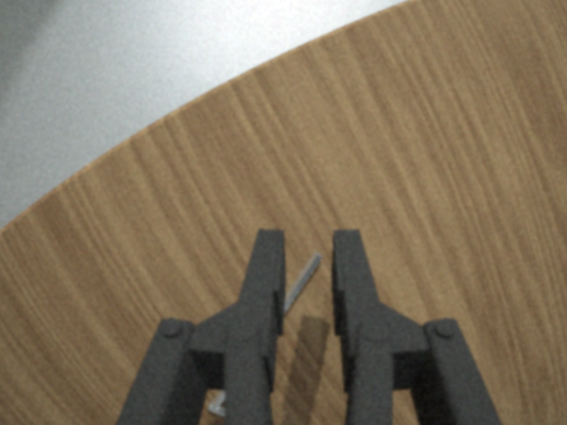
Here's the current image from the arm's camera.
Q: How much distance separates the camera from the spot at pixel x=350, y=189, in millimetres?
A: 120 mm
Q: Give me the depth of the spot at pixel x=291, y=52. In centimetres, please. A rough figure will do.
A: 11 cm
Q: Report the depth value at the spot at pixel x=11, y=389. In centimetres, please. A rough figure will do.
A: 12 cm
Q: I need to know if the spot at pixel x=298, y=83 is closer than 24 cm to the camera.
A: yes
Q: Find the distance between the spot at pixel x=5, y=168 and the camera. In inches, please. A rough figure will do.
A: 30 in
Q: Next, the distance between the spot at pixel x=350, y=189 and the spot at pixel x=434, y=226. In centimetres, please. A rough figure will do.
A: 4 cm
